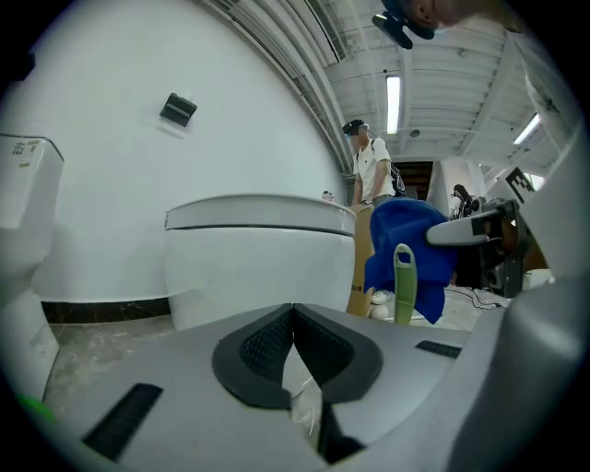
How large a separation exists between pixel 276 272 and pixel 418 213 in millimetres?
206

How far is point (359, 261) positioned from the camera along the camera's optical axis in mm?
708

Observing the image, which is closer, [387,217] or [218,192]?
[387,217]

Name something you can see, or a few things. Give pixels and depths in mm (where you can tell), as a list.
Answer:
- toilet (258, 259): 176 mm
- person (373, 170)
- hanging cloth (386, 240): 159 mm

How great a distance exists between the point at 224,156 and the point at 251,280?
0.909m

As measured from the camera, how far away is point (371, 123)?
2.076m

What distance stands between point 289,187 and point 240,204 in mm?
1335

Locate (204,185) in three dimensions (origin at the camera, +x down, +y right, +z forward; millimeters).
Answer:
(-293, -501, 679)

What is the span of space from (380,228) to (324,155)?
275.4 cm

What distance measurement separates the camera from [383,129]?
2.116m

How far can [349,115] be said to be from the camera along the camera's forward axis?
199.8cm

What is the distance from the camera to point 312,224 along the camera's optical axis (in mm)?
182

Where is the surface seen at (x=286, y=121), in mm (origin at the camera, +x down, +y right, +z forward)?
(-1329, -81, 1312)

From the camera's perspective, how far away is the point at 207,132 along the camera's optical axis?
64.0 centimetres

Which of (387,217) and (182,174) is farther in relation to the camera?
(182,174)

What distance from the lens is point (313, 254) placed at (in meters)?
0.184

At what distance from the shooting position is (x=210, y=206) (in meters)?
0.200
